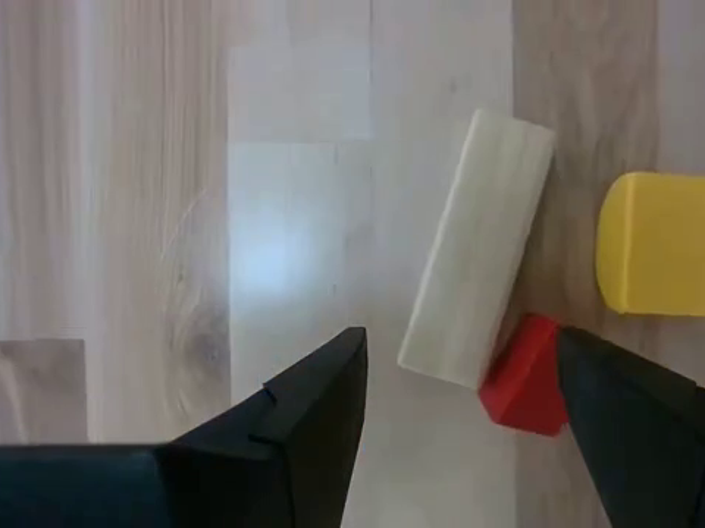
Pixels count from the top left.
**If this photo were rotated 90 degrees counterclockwise, would the yellow block at (666, 245) end up below or above the small red block at (522, 377)?**
Above

**From the viewpoint of someone looking back toward the camera, is the tan bar left of the yellow block at (666, 245)?**
No

**Imagine wiping the image blank with a sideways stroke beginning at the right border. Does the tan bar vanish ahead of the centre point?**
Yes

